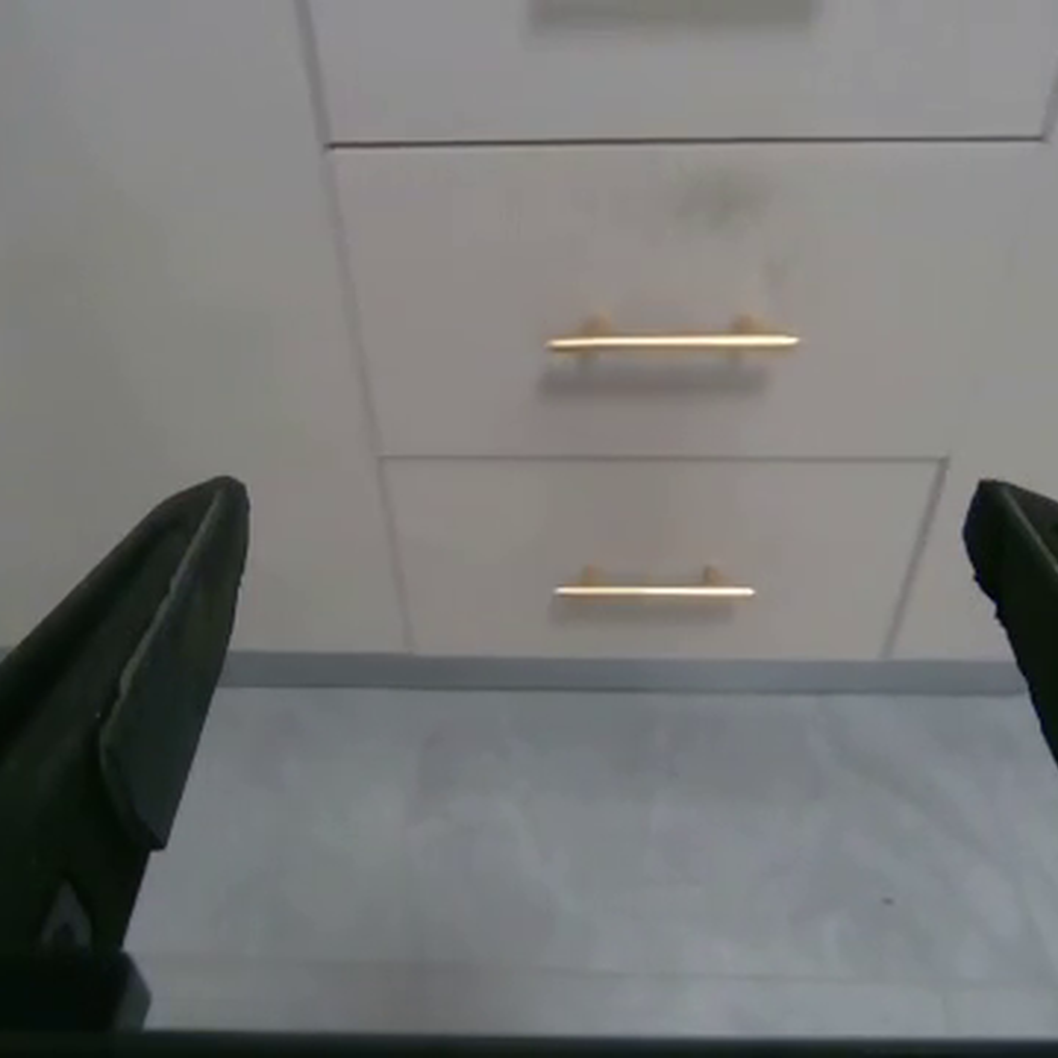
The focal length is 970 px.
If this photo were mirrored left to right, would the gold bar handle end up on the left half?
yes
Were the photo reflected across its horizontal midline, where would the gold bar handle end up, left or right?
right
